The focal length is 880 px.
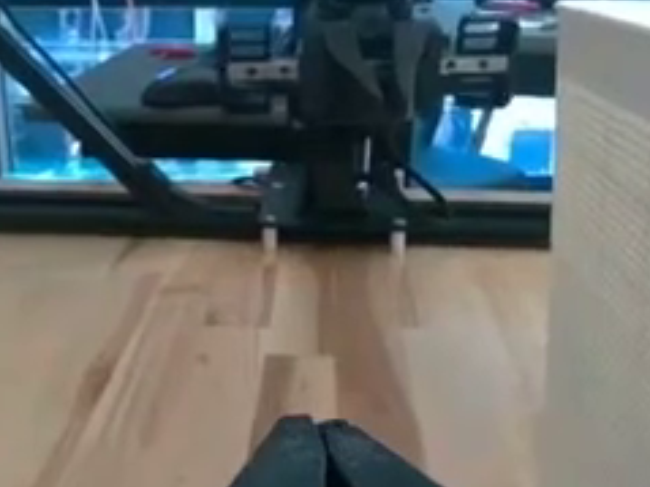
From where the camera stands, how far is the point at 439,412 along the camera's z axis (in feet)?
1.584

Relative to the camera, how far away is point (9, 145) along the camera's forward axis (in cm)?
81.0

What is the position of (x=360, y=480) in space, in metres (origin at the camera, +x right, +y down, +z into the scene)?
(0.003, 0.023, 0.085)

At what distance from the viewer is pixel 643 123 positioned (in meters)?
0.265

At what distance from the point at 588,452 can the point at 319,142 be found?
45.8 centimetres

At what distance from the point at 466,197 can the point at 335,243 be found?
141mm

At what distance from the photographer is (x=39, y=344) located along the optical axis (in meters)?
0.544

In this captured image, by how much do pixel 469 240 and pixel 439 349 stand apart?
22.0 cm

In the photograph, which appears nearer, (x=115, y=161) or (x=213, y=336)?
(x=213, y=336)

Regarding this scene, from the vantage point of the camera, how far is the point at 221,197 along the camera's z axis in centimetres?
79.7

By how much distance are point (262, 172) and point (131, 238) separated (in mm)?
156

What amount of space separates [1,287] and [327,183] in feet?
0.924

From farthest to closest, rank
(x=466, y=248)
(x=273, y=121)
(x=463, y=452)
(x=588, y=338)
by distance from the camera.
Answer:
(x=273, y=121) > (x=466, y=248) > (x=463, y=452) > (x=588, y=338)

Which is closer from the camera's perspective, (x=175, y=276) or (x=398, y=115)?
(x=398, y=115)

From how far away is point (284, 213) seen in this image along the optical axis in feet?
2.454

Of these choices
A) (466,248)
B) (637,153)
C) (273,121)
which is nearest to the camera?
(637,153)

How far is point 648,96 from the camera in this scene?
0.261m

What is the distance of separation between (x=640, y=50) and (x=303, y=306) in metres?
0.382

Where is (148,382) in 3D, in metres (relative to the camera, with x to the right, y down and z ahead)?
(-0.104, 0.081, 0.503)

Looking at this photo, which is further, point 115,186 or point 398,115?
point 115,186

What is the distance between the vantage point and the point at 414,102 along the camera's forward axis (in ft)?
1.792

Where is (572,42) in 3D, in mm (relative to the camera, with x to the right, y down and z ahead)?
(85, -69, 318)

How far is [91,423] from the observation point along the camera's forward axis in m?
0.456
